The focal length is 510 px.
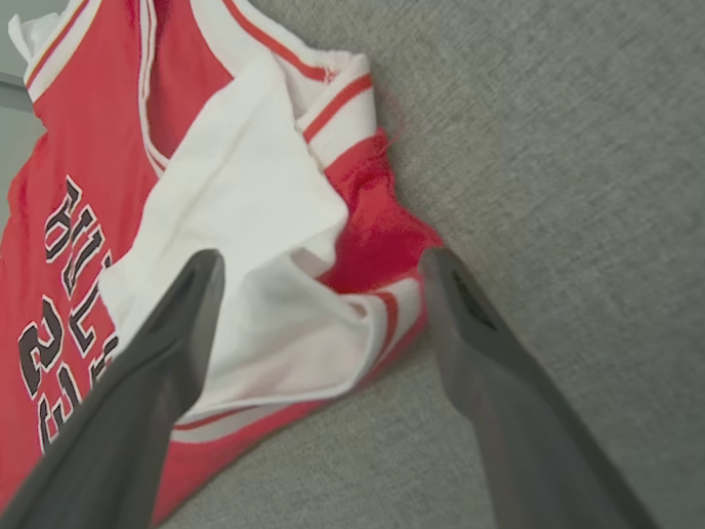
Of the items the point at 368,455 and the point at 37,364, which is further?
the point at 37,364

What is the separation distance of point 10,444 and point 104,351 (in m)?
0.197

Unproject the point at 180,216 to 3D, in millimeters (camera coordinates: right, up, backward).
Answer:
(-58, 16, -168)

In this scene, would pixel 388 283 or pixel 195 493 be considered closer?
pixel 388 283

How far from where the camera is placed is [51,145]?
276 millimetres

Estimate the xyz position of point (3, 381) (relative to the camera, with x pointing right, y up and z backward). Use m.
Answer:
(-0.260, -0.089, -0.360)

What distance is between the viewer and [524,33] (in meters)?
0.103

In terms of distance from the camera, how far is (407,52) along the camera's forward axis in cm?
12.0

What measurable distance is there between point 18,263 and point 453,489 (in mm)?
319

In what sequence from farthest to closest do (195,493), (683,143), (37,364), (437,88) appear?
(37,364), (195,493), (437,88), (683,143)

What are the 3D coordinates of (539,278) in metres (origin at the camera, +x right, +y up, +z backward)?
(0.038, -0.003, -0.108)

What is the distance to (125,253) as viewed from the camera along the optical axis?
0.684 ft

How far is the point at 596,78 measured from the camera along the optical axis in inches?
3.76

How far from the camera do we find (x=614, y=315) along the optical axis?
10.2 centimetres

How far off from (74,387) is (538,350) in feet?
0.781

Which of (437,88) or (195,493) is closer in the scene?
(437,88)

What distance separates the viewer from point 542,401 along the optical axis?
2.86 inches

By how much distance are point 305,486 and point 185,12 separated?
0.172 meters

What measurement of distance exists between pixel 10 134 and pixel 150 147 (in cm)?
82.4

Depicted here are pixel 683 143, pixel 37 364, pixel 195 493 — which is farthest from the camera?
pixel 37 364

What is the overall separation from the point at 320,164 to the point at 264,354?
5.1 cm

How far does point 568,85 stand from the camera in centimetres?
9.9

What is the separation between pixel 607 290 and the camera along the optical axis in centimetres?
10.2
